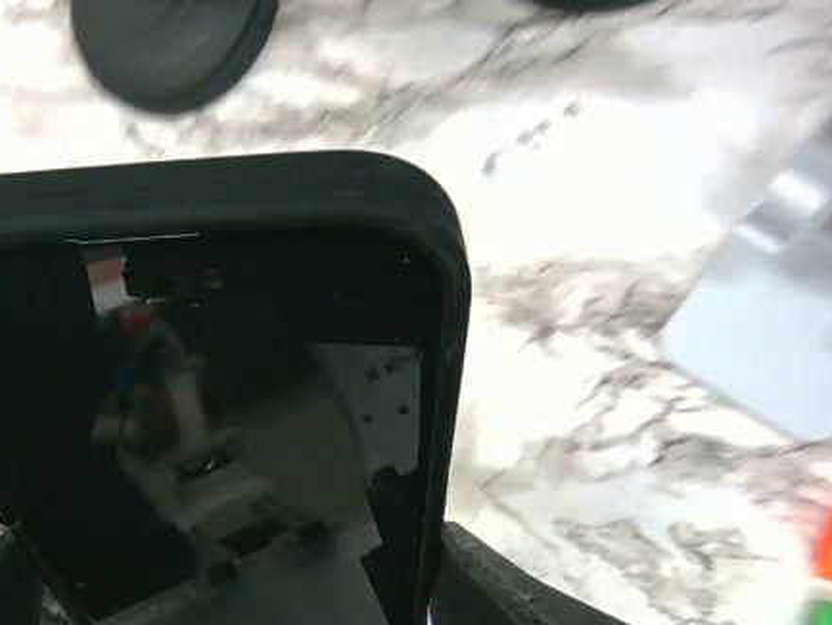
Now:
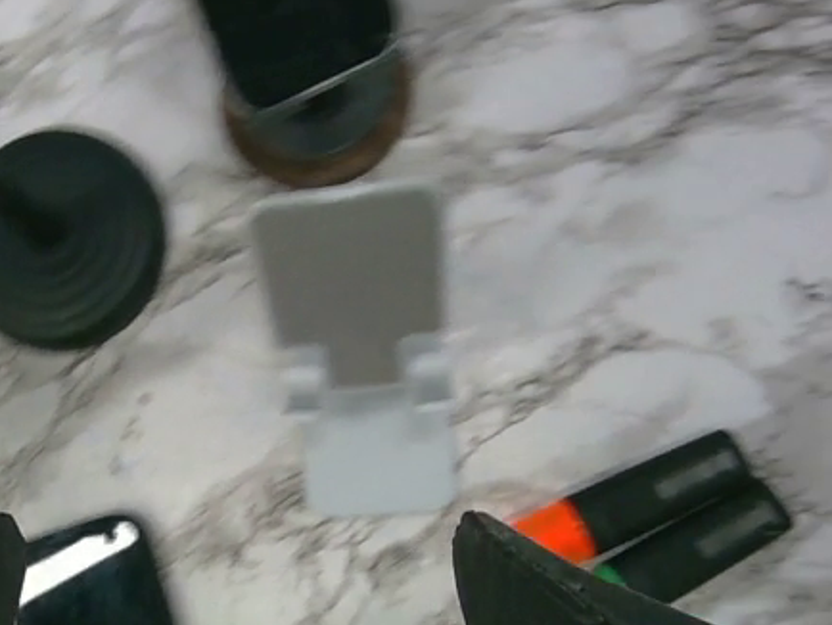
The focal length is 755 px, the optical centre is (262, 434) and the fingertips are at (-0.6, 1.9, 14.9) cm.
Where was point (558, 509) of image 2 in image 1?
out of view
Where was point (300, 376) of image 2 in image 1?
[790, 191]
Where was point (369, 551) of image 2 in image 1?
[679, 425]
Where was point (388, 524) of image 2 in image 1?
[725, 412]
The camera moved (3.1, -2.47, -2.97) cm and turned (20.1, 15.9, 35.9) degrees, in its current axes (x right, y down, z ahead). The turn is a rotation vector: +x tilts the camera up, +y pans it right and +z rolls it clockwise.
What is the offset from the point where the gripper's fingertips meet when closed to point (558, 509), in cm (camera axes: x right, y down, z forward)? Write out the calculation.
Match in image 1: out of view, so can't triangulate
Depth by eye ≈ 31.4 cm
Right of the camera = (x − centre x) × depth / focal length = (558 − 262) × 31.4 / 755 = 12.3 cm
Down from the camera = (y − centre y) × depth / focal length = (509 − 434) × 31.4 / 755 = 3.1 cm
From the fingertips = (right, down, depth) − fingertips = (12.3, 3.1, 31.4) − (-0.6, 1.9, 14.9) = (12.9, 1.2, 16.5) cm
Between the fingers? no
